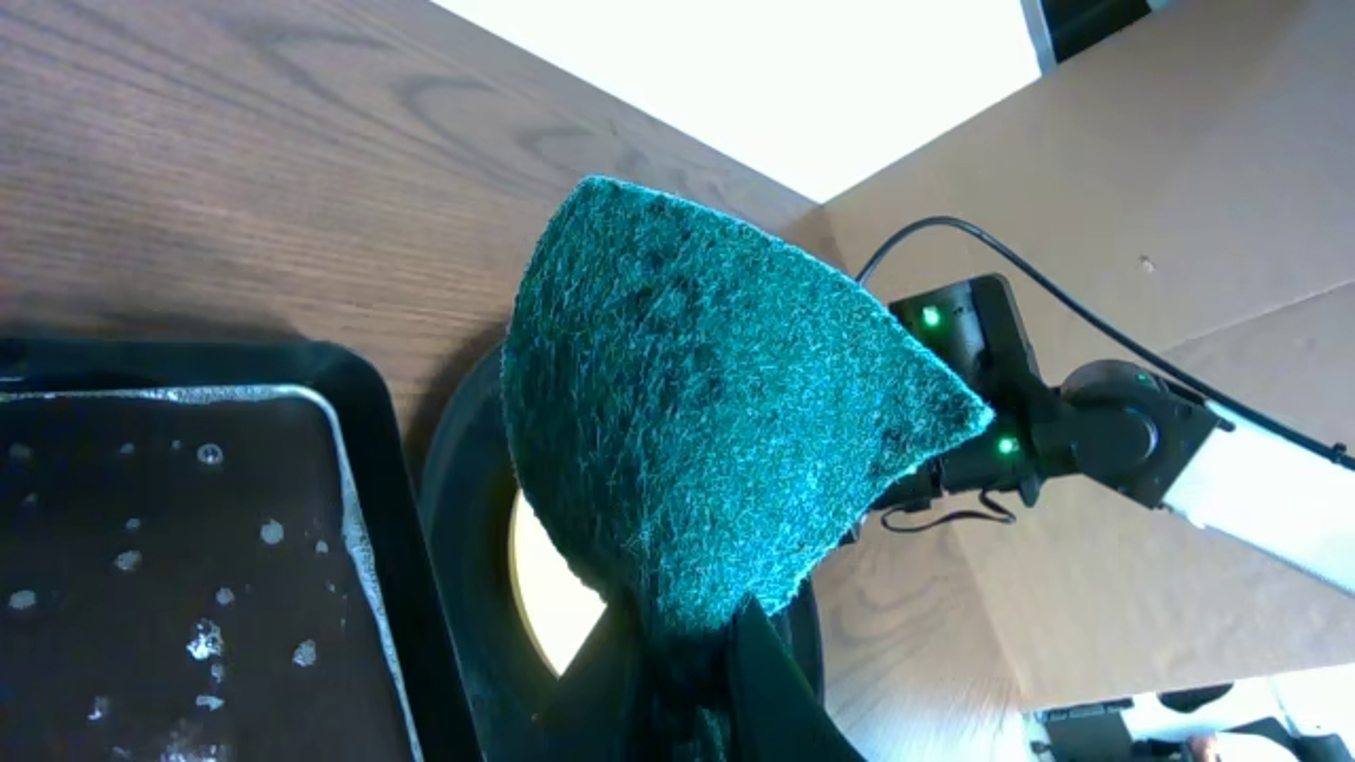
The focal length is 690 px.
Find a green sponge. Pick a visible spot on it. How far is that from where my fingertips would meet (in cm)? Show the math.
Where the fingertips would meet: pixel (675, 625), depth: about 9.5 cm
Green sponge: pixel (727, 398), depth: about 9.1 cm
Ahead = object depth - fingertip depth = 9.1 - 9.5 = -0.4 cm
Right of the fingertips: about 0.7 cm
Down from the fingertips: about -3.2 cm
Distance = sqrt(ahead^2 + right^2 + down^2) = sqrt((-0.4)^2 + 0.7^2 + (-3.2)^2) = 3.3 cm
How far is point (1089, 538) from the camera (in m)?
0.903
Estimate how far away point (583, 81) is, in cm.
65.1
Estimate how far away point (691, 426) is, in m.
0.090
